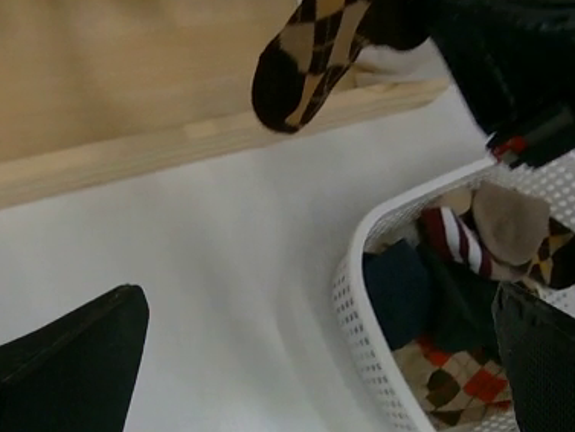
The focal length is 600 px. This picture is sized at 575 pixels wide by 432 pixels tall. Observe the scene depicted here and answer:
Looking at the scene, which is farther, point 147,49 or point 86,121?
point 147,49

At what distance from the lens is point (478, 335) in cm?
52.8

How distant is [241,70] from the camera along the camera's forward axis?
59.6 cm

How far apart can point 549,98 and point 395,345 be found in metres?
0.300

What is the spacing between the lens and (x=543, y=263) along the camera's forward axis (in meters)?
0.661

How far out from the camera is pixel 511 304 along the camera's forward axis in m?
0.134

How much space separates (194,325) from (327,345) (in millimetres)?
122

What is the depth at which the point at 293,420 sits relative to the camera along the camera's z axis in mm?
496

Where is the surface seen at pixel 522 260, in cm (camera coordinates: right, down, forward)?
(22.7, 4.3, 56.5)

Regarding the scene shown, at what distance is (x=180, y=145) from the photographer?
0.496 metres

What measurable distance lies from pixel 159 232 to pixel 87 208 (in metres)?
0.061

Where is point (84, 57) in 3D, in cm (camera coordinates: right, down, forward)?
(-17.9, -14.0, 53.3)

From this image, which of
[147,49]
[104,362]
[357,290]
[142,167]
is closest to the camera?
[104,362]

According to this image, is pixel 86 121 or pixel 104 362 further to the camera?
pixel 86 121

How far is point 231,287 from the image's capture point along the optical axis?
51.6 centimetres

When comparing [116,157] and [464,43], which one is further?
[116,157]

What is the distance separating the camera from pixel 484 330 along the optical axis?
527 millimetres

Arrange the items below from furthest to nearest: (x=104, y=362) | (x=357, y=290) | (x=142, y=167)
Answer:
(x=142, y=167), (x=357, y=290), (x=104, y=362)

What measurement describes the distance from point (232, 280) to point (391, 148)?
240mm

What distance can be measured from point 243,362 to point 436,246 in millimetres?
202

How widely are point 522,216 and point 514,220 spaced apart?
0.011m

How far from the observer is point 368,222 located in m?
0.492

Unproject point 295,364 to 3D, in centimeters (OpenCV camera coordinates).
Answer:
(0.7, 12.8, 51.4)
